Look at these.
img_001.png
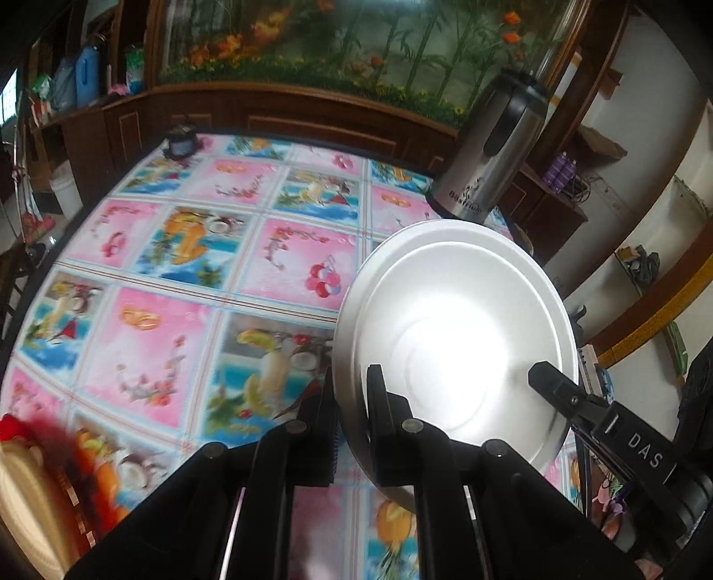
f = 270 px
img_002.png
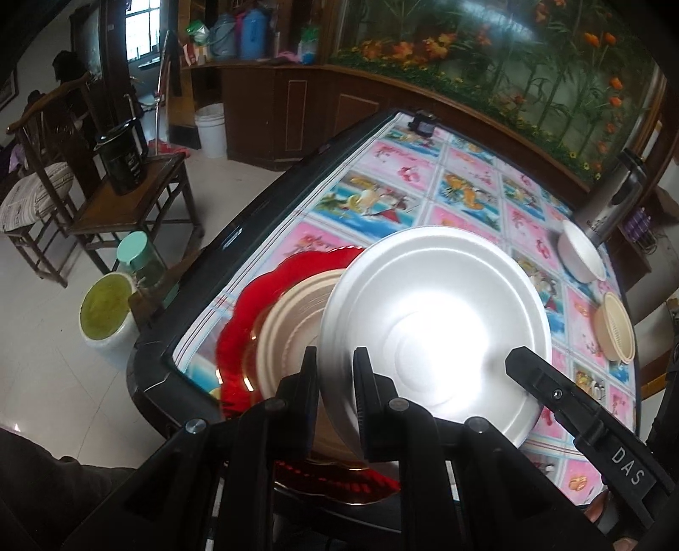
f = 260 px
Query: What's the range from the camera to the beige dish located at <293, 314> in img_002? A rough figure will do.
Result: The beige dish located at <293, 314> in img_002 lies at roughly 178mm from the camera.
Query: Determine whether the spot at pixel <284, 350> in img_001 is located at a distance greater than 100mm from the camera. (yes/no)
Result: Yes.
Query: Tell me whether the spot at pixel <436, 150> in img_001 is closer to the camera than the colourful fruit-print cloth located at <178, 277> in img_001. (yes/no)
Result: No.
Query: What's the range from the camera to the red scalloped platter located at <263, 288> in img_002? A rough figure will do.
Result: Looking through the camera, the red scalloped platter located at <263, 288> in img_002 is about 203mm away.
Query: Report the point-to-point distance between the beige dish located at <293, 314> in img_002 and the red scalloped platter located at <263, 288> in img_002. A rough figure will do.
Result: Straight-line distance, the beige dish located at <293, 314> in img_002 to the red scalloped platter located at <263, 288> in img_002: 41mm.
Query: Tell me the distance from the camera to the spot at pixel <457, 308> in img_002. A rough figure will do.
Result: From where the picture was taken, the spot at pixel <457, 308> in img_002 is about 144mm away.
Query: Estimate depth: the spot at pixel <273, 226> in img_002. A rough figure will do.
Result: The spot at pixel <273, 226> in img_002 has a depth from the camera of 299mm.
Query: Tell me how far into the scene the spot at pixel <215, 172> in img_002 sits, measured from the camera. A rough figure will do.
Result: Seen from the camera, the spot at pixel <215, 172> in img_002 lies at a depth of 1501mm.
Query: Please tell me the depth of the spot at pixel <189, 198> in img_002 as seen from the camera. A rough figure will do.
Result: The range from the camera to the spot at pixel <189, 198> in img_002 is 992mm.
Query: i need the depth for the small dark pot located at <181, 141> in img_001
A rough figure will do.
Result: Looking through the camera, the small dark pot located at <181, 141> in img_001 is about 356mm away.
